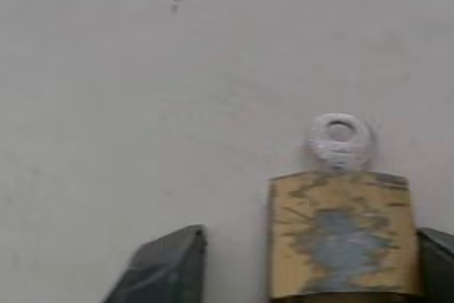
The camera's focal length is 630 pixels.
A gripper closing on the key needs an opening of about 1.3 centimeters.
